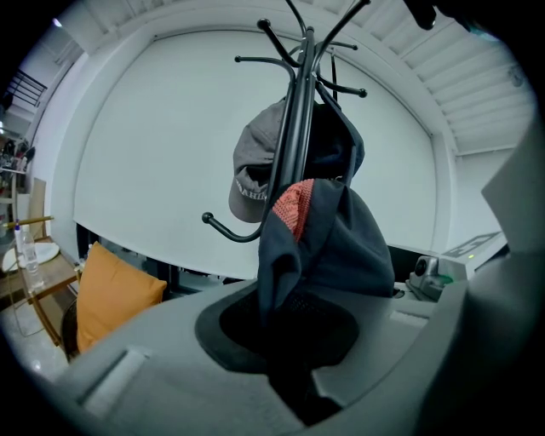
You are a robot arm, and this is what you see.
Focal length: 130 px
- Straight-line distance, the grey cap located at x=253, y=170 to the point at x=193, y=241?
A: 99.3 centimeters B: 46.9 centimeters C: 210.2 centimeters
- B
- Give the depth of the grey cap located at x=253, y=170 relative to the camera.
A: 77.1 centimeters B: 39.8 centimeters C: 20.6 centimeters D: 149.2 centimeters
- C
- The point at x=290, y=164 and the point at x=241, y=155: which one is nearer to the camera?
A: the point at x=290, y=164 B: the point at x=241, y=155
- A
